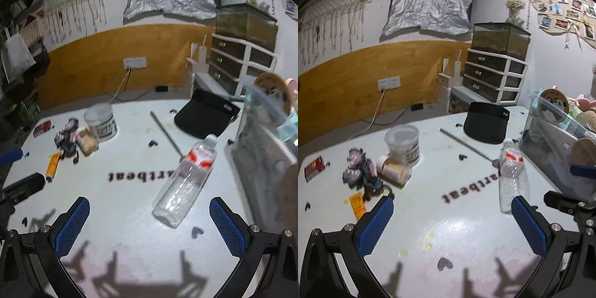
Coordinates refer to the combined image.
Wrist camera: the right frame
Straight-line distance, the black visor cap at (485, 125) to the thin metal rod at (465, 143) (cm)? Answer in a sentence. Taking depth into account, the black visor cap at (485, 125) and the thin metal rod at (465, 143) are 10.1 cm apart.
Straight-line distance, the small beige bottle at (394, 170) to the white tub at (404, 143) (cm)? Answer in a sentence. Taking depth into account, the small beige bottle at (394, 170) and the white tub at (404, 143) are 6.8 cm apart.
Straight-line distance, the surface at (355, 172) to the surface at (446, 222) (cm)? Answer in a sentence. Taking depth into account, the surface at (355, 172) and the surface at (446, 222) are 25.6 cm apart.
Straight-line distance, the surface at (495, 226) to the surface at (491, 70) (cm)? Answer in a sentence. Taking depth into account, the surface at (495, 226) and the surface at (491, 70) are 72.2 cm apart.
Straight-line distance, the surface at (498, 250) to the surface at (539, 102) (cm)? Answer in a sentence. Taking depth into account, the surface at (498, 250) and the surface at (539, 102) are 38.6 cm apart.
